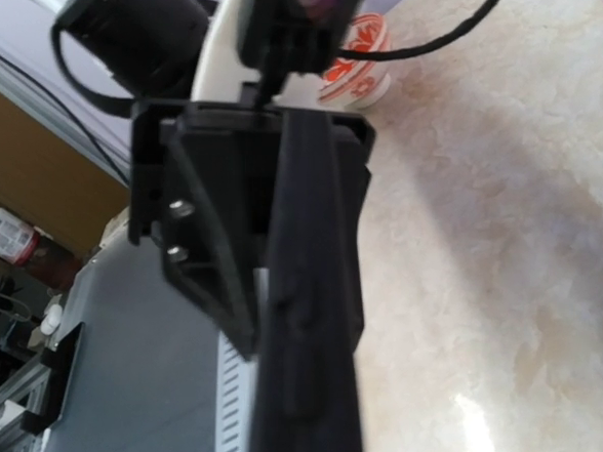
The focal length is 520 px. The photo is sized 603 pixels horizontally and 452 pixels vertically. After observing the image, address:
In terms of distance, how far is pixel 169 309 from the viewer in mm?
576

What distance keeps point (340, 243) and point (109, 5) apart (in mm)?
194

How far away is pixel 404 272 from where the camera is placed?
35.9cm

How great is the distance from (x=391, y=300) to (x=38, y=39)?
59.9cm

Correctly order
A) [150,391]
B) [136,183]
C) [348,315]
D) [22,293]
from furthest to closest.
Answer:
[22,293], [150,391], [136,183], [348,315]

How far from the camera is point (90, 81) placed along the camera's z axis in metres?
0.680

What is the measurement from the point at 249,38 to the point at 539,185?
22.8cm

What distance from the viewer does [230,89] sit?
211 mm

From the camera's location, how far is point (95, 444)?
519 mm

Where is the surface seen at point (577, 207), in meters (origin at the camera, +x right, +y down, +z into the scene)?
(0.163, -0.011, 0.287)

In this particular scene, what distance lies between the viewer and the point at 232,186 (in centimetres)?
16.8

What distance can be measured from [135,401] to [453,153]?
0.392m

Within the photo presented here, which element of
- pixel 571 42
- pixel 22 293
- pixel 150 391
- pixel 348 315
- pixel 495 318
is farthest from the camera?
pixel 22 293

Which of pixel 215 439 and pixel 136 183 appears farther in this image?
pixel 215 439

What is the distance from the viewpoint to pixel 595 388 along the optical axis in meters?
0.223

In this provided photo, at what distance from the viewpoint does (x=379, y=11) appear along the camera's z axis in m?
0.662

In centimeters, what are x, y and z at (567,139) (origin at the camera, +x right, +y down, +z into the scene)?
(17.5, -5.7, 31.9)

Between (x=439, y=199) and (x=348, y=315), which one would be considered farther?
(x=439, y=199)

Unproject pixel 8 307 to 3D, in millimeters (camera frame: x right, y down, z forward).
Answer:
(-1949, 548, 3196)

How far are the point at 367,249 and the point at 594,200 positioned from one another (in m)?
0.173

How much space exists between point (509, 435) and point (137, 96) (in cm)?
25.4

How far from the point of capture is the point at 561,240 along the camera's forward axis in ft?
0.929

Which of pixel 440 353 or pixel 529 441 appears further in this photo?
pixel 440 353
